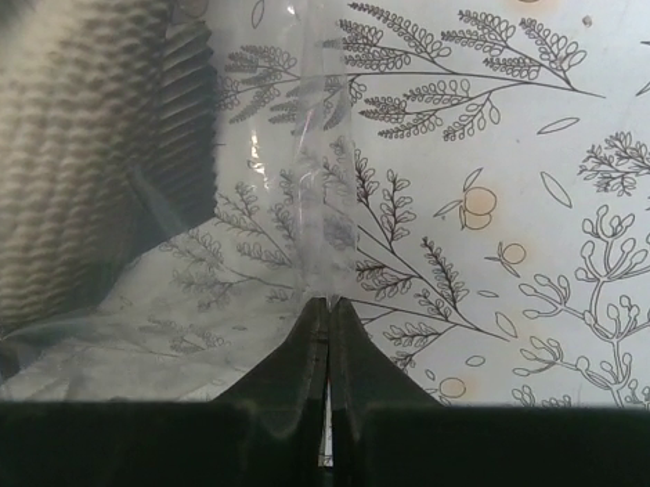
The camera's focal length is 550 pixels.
[INFO] pixel (x=495, y=170) depth from viewpoint: 0.155 m
[INFO] est. distance pixel (x=495, y=170) to pixel (x=286, y=199): 0.063 m
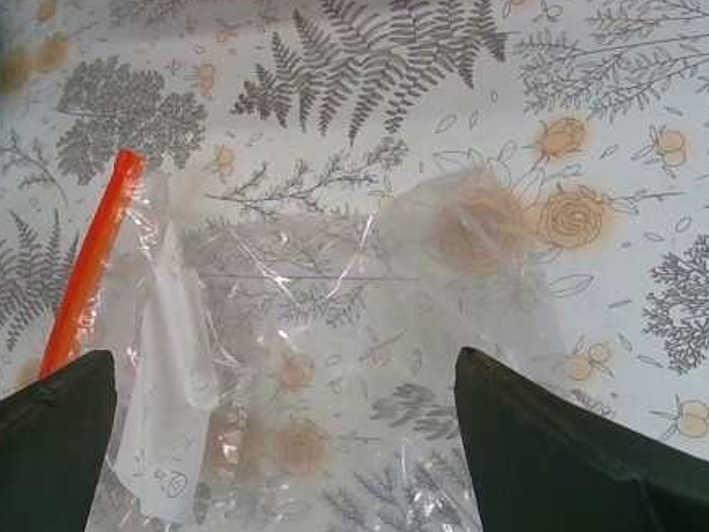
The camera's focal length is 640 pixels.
[INFO] pixel (x=469, y=179) depth from viewpoint: 0.319 m
[INFO] est. distance pixel (x=522, y=173) to pixel (x=356, y=337): 0.112 m
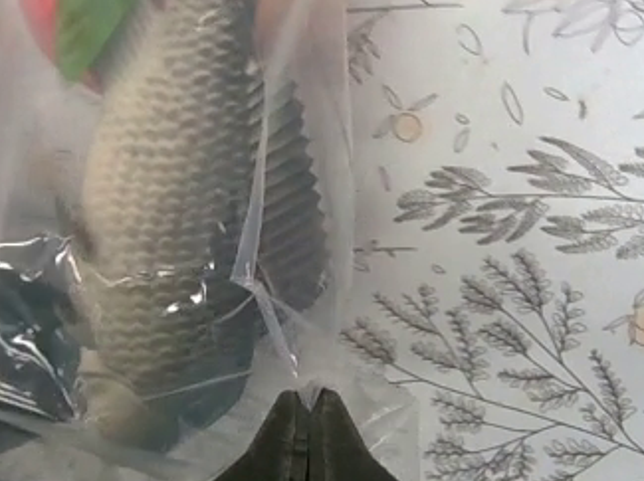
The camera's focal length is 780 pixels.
[INFO] pixel (x=361, y=365) depth from viewpoint: 0.276 m
[INFO] est. distance pixel (x=446, y=250) to pixel (x=589, y=60): 0.073 m
